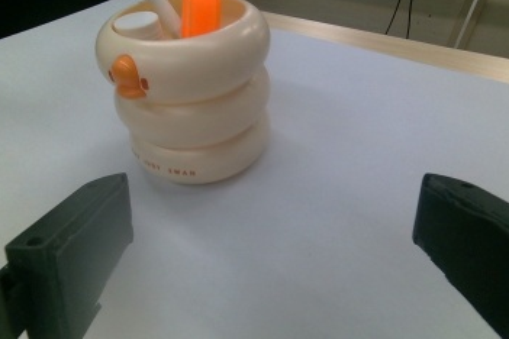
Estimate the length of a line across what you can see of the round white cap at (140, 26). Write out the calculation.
Real span ≈ 2.5 cm
Edges: (113, 26), (160, 26)
Span in pixels = 160 - 113 = 47 px
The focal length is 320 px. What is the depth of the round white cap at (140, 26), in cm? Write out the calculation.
Distance = focal length × real span / span in pixels = 320 × 2.5 / 47 = 17.0 cm
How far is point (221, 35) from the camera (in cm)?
15.9
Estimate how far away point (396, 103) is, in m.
0.270
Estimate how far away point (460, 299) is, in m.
0.152
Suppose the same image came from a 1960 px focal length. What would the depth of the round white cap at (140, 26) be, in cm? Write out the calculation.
Distance = focal length × real span / span in pixels = 1960 × 2.5 / 47 = 104.3 cm
